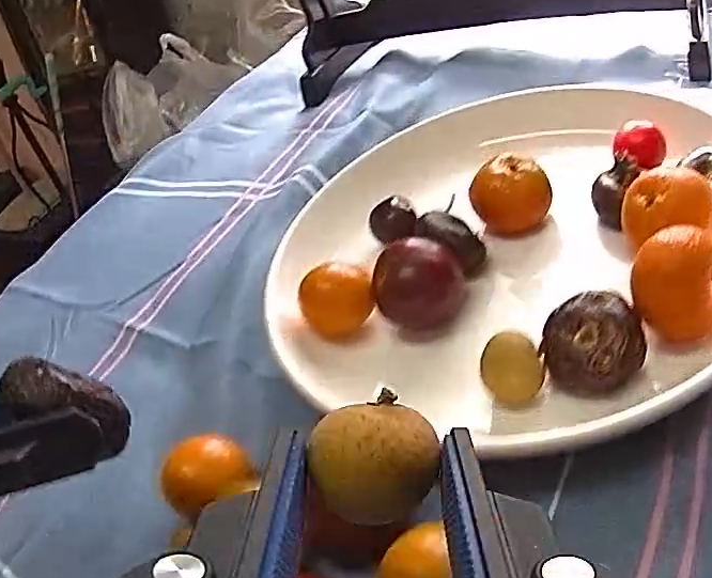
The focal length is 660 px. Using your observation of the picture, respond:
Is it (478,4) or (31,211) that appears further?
(31,211)

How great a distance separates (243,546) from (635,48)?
1.678ft

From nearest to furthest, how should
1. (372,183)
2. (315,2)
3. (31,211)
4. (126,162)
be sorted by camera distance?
(372,183) < (315,2) < (126,162) < (31,211)

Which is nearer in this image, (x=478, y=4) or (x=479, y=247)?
(x=479, y=247)

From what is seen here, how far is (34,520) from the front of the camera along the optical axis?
0.990ft

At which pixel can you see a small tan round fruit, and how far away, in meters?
(372, 458), 0.118 meters

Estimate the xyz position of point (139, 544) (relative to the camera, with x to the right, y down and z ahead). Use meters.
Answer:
(-0.098, 0.115, 0.269)

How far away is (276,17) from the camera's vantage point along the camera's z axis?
1247 mm

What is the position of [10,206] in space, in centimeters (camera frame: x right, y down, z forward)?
(-150.5, -35.3, 257.1)

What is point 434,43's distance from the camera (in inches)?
23.05

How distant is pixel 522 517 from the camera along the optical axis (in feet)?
0.308

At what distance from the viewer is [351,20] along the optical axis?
596 millimetres

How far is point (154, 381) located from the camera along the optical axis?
0.356 meters

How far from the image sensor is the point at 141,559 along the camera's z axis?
0.863ft

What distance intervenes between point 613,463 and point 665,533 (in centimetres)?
3.7

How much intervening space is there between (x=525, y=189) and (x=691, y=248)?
0.109 meters

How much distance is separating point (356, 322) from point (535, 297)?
0.084m

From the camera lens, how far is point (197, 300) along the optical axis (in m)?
0.399
